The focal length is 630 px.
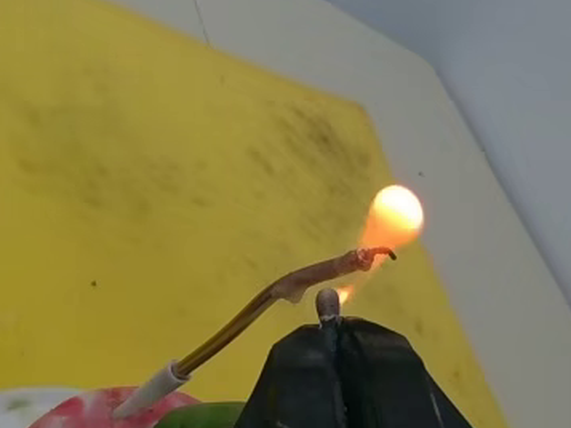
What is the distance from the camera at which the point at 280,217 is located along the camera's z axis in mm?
359

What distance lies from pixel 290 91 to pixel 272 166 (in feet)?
0.33

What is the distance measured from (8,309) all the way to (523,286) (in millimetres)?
474

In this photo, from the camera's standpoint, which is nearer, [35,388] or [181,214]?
[35,388]

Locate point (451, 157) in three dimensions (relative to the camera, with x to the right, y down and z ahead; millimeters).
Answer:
(172, -58, 656)

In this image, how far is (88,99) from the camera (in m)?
0.32

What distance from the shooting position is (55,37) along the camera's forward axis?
1.087 feet

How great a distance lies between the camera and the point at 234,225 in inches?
12.85

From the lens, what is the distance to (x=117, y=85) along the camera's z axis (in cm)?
34.0

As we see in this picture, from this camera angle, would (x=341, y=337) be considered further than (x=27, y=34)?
No

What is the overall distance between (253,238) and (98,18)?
0.524ft

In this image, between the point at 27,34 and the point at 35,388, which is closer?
the point at 35,388

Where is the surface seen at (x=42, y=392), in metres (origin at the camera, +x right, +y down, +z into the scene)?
(-0.075, 0.055, 0.185)

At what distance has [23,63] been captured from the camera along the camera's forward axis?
0.30m

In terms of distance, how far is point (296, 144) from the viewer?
0.43m

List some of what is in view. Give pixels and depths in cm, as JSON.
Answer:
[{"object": "burning match", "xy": [328, 301], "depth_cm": 11.2}, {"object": "bent candle", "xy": [288, 286], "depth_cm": 12.0}]

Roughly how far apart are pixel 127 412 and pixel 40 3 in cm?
27.5

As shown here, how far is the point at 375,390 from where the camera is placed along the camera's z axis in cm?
7.3
